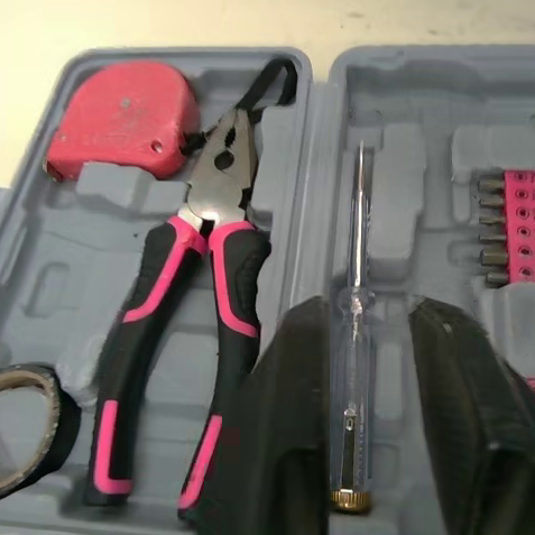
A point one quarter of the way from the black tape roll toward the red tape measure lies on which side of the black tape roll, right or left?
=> Right.
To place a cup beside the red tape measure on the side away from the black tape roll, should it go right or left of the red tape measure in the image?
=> Right.
